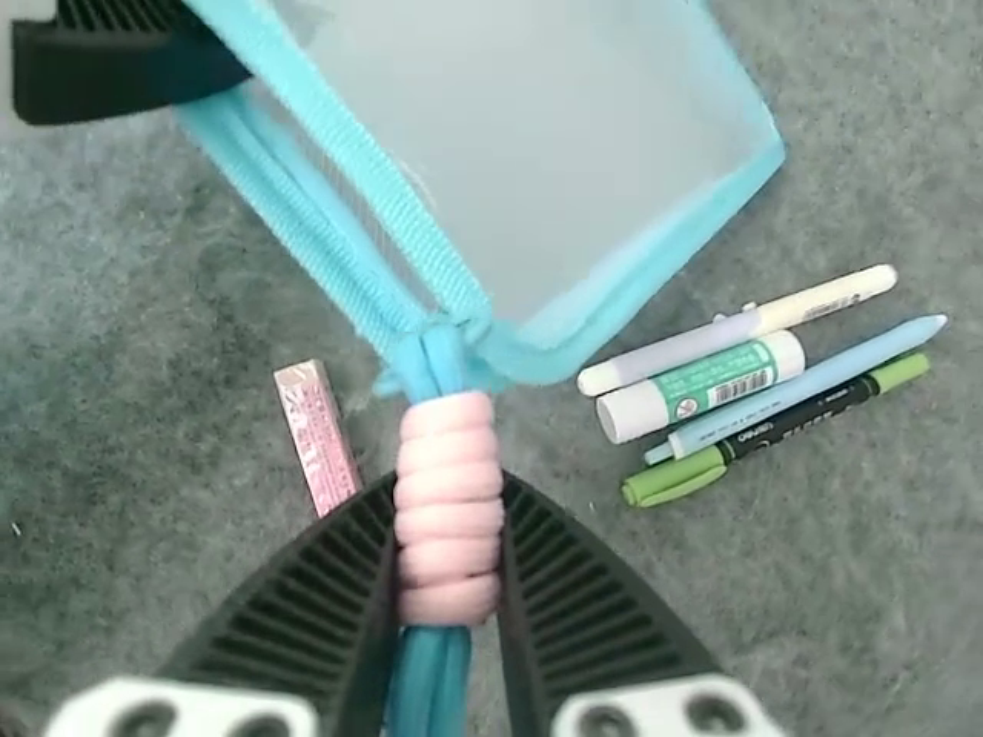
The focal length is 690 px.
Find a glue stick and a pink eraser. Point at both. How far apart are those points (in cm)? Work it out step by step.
Glue stick: pixel (684, 392), depth ≈ 26.5 cm
Pink eraser: pixel (309, 403), depth ≈ 24.9 cm
Offset in the image plane ≈ 13.9 cm
Depth offset = 26.5 − 24.9 = 1.6 cm
Total distance = √(offset in the image plane² + depth offset²) = √(13.9² + 1.6²) = 14.0 cm
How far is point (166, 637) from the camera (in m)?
0.253
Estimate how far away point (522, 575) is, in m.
0.103
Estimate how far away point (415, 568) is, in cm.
10.8
